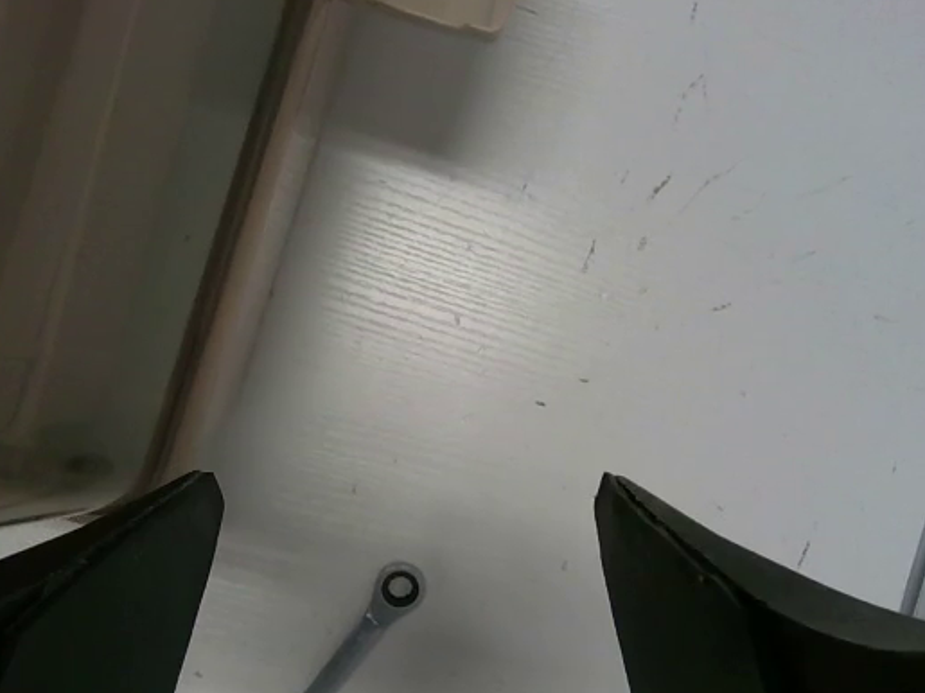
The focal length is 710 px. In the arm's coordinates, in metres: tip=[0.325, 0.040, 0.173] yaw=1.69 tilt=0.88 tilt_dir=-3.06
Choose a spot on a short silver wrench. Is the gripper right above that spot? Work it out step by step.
Short silver wrench: pixel (320, 690)
Going straight down, the gripper lands at: (403, 443)
Error right in the image ~ -0.035 m
Error up in the image ~ -0.111 m
Image right, in the arm's axes = (cos(yaw), sin(yaw)) = (cos(1.69), sin(1.69)) = (-0.119, 0.993)
Image up, in the arm's axes = (-sin(yaw), cos(yaw)) = (-0.993, -0.119)
Move = error right * image right + error up * image up = -0.035 * (-0.119, 0.993) + (-0.111) * (-0.993, -0.119) = (0.114, -0.022) m
New position = tip + move = (0.325, 0.040) + (0.114, -0.022) = (0.439, 0.018) m
Length of the move = sqrt(0.114**2 + (-0.022)**2) = 0.116 m
Lined up (within 0.02 m)? 0.116 >= 0.02, so no
